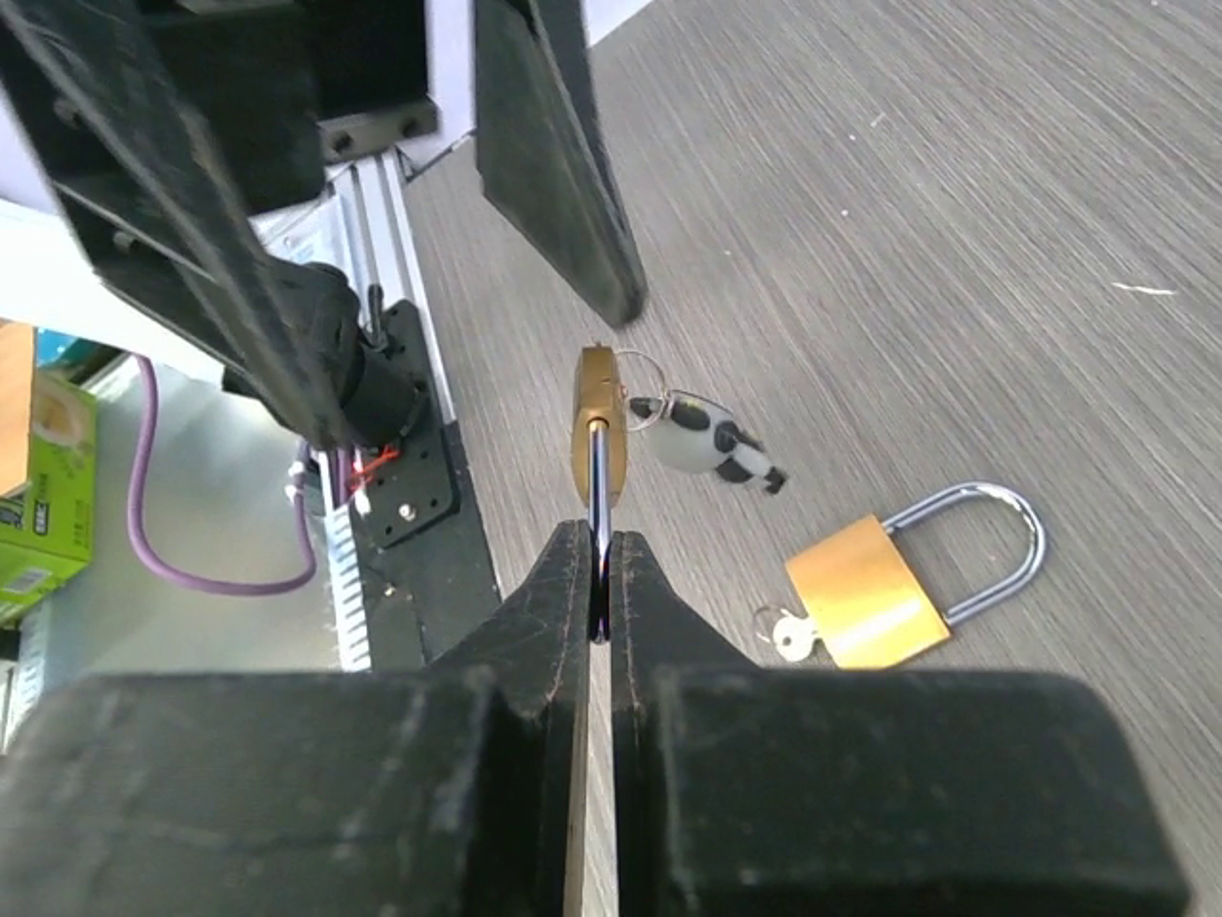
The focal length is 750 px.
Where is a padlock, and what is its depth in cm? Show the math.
Pixel: (871, 612)
Edges: (776, 643), (1036, 513)
Apparent size = √((1036 − 776)² + (643 − 513)²) = 291 px
Real size ≈ 13.0 cm
Distance = focal length × real size / apparent size = 750 × 13.0 / 291 = 33.5 cm
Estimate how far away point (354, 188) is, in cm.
70.0
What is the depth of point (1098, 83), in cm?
39.2
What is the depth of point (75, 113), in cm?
14.7
